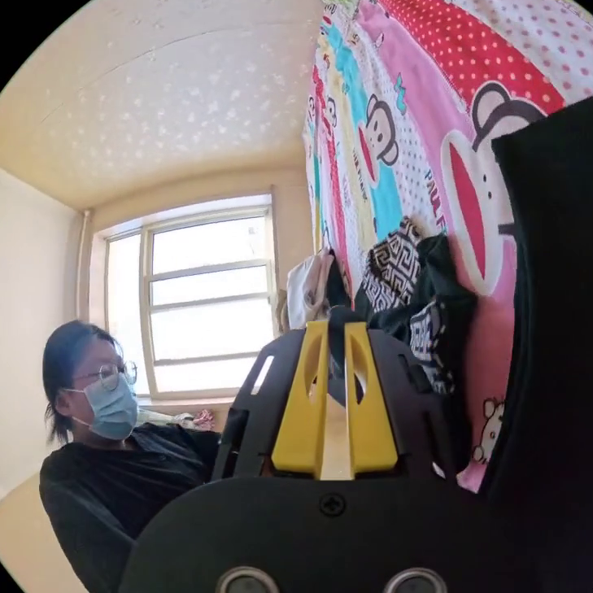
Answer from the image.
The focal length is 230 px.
From the lens, point [510, 272] is about 137 millimeters away.
Point [326, 158] sits 820 millimeters from the camera.
In camera coordinates, point [391, 423] has a depth of 60 millimeters.
The distance of point [326, 158] from point [199, 366] is about 1821 millimeters.
The z-distance from the camera to point [207, 331] is 1883 millimeters.
Looking at point [517, 225] and point [202, 218], the camera sits closer to point [517, 225].
Point [199, 366] has a depth from the camera of 1863 millimeters.
